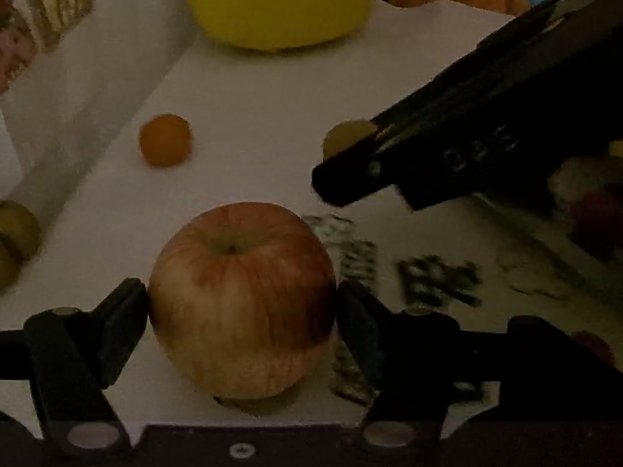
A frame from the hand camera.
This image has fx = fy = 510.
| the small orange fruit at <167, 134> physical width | 0.03 meters. |
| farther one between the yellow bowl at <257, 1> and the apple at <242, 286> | The yellow bowl. |
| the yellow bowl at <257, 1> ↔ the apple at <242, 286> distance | 0.31 meters. |
